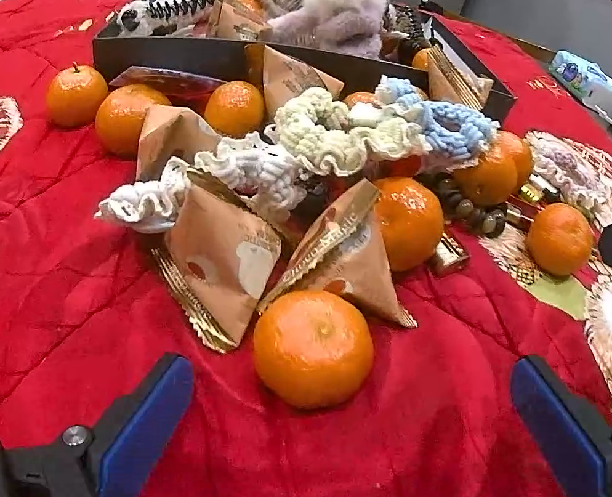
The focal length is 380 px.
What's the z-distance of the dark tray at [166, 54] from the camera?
Estimated at 206 mm.
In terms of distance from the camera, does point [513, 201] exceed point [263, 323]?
yes
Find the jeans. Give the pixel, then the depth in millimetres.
This photo doesn't show any jeans.
